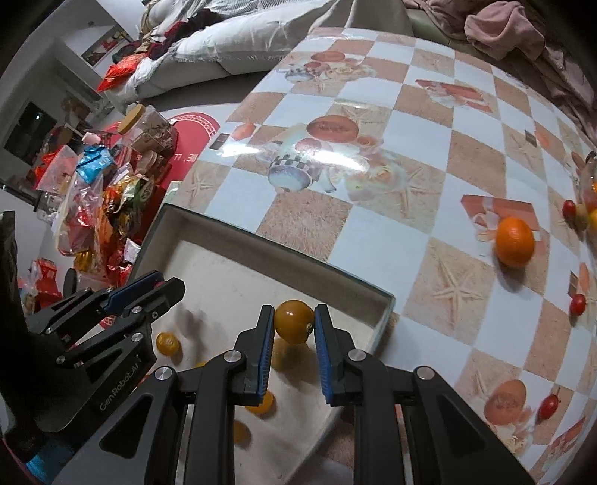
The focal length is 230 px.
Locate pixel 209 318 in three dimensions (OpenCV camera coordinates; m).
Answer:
(-0.070, 0.053, 0.179)

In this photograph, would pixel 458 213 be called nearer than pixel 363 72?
Yes

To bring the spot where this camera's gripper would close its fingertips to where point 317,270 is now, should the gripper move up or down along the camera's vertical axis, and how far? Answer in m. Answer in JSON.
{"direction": "up", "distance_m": 0.026}

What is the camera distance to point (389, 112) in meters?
0.19

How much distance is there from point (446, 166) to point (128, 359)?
260 millimetres

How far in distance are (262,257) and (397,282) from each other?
0.342ft

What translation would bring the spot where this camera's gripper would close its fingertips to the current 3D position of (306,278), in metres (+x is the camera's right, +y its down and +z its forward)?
(0.009, -0.019, 0.037)

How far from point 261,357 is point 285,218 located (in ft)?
0.43

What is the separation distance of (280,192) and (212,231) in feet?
0.23

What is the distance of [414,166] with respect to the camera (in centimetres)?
16.8

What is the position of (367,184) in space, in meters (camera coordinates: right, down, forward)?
(0.061, -0.057, 0.176)

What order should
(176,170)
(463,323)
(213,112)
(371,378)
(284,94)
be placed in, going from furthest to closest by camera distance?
(213,112)
(176,170)
(284,94)
(463,323)
(371,378)

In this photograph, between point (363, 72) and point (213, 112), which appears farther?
point (213, 112)

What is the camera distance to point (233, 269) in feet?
0.61

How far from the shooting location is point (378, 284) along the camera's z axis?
0.504 feet

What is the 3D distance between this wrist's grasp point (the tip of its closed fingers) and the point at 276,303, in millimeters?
41

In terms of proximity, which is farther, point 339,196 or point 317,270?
point 339,196

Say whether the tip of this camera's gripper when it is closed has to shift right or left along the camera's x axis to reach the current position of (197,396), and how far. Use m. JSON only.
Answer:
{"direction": "left", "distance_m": 0.029}

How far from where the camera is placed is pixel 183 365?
0.17 m

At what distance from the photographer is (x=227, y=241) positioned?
0.20m

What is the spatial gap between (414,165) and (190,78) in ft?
5.57

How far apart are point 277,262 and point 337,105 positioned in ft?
0.60

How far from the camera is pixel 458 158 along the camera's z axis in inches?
6.17

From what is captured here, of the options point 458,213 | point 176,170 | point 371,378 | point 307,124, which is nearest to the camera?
point 371,378

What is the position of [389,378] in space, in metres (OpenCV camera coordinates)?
(0.031, 0.039, 0.060)

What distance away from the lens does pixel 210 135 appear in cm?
55.4

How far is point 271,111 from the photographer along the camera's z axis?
234mm
